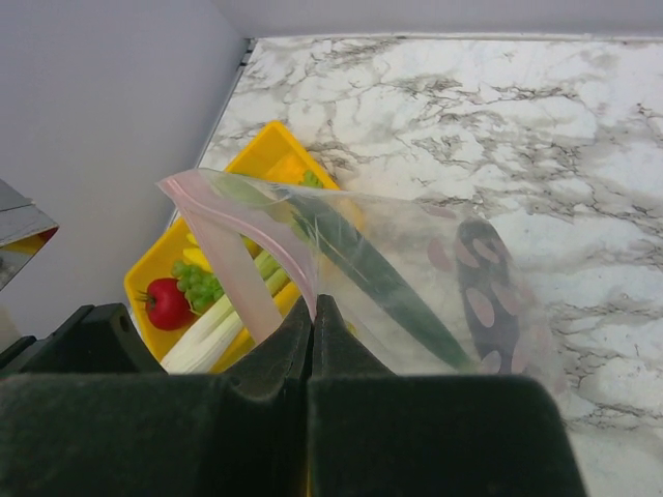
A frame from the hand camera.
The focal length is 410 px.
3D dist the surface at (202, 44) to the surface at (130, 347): 29 inches
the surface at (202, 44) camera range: 30 inches
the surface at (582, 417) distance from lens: 15 inches
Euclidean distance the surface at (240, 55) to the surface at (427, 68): 17 inches
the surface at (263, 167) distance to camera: 26 inches
